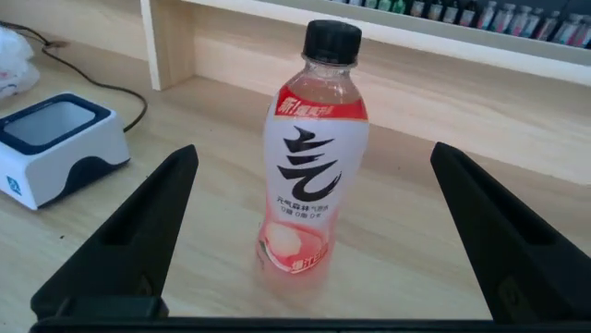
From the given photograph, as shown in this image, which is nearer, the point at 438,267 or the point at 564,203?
the point at 438,267

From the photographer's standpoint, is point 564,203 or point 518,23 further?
point 518,23

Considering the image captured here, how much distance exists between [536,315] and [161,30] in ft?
1.839

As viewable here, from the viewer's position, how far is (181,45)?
54.4cm

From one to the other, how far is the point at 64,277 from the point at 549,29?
1992 millimetres

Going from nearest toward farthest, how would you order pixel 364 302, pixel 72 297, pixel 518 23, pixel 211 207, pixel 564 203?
pixel 72 297
pixel 364 302
pixel 211 207
pixel 564 203
pixel 518 23

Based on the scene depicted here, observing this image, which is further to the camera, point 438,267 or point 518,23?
point 518,23

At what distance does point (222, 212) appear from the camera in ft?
1.000

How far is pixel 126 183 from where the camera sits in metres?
0.336

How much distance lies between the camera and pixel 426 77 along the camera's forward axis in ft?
1.436

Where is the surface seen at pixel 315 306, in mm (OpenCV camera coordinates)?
(17, 111, 242)

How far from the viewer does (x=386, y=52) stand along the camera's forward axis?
0.442 metres

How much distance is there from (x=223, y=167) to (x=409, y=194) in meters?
0.230

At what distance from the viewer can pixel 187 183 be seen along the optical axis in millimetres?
114

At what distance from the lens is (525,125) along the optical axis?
0.415 metres

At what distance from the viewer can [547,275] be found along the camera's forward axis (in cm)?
6.8

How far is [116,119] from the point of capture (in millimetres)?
330

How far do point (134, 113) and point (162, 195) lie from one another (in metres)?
0.422

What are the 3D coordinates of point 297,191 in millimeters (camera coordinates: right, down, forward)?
(2, 15, 184)

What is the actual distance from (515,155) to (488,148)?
37mm

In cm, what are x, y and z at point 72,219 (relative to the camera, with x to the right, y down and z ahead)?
(-20.6, 4.9, 28.1)

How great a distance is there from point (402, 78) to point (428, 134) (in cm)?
10.2

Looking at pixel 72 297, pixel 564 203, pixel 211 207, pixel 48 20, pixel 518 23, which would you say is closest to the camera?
pixel 72 297
